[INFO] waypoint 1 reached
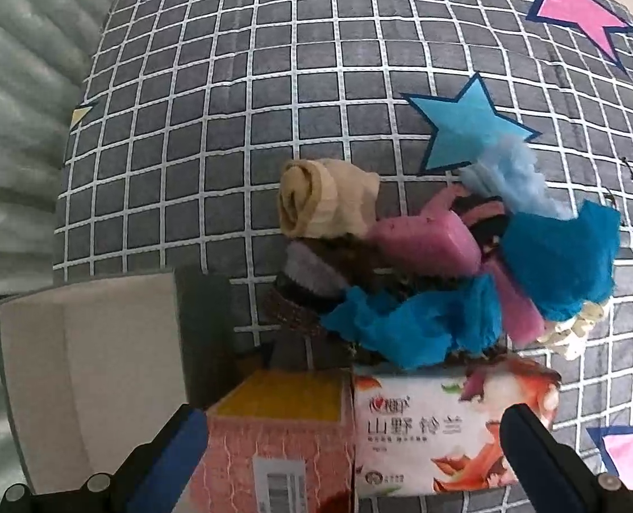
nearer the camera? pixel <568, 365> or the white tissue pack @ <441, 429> the white tissue pack @ <441, 429>
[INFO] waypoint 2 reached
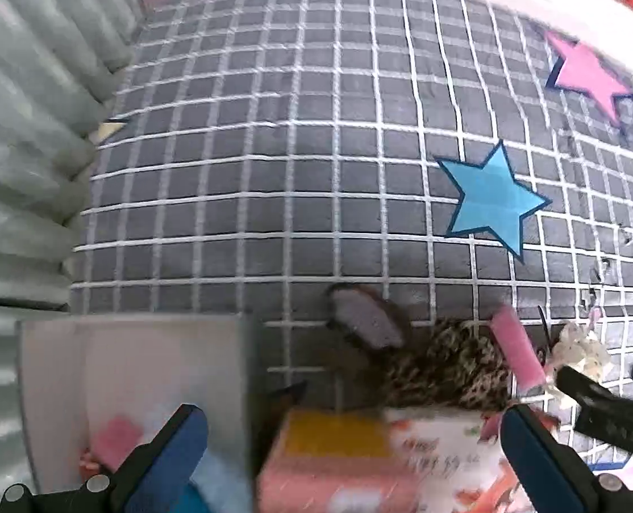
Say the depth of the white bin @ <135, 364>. about 282 mm
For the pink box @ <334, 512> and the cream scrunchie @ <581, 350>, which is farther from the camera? the cream scrunchie
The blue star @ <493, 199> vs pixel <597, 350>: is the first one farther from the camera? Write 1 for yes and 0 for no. 1
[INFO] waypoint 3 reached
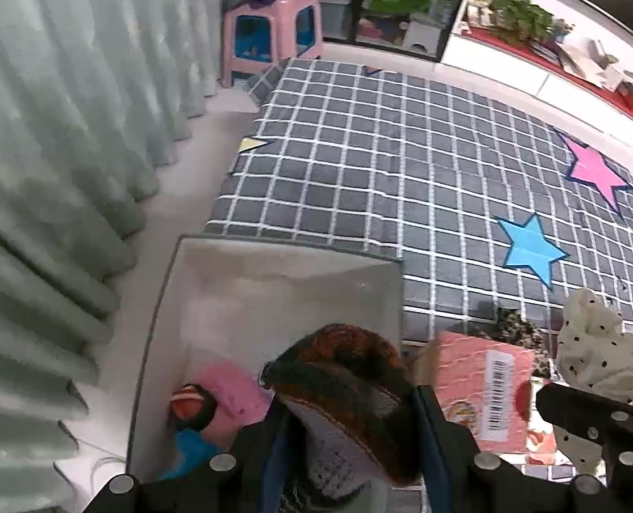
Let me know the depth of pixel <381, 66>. about 1525 mm
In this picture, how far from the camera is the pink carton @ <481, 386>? about 195 mm
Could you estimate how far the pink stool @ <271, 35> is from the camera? about 1159 mm
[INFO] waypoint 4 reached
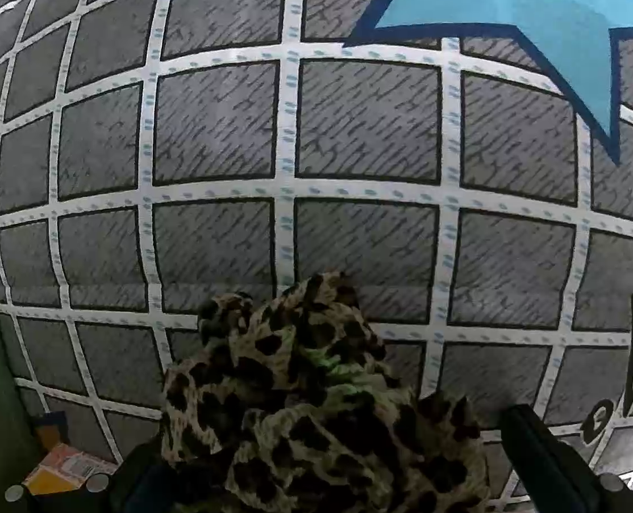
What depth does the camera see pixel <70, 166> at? about 79 mm
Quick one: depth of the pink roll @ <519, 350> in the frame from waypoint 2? about 241 mm
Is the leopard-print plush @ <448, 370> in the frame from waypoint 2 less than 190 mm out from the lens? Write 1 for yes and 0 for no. 0
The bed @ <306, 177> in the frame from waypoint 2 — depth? about 321 mm
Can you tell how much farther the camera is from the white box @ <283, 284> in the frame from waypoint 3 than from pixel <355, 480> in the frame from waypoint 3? about 277 mm
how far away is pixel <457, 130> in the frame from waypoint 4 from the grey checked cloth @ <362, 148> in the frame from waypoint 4 about 21 mm
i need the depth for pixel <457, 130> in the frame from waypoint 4 about 68 mm
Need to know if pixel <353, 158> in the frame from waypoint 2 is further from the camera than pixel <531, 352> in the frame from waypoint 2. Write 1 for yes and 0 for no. 1
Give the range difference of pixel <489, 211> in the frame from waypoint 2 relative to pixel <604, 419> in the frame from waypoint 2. about 191 mm
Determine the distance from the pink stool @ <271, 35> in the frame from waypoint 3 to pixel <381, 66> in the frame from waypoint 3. about 615 mm
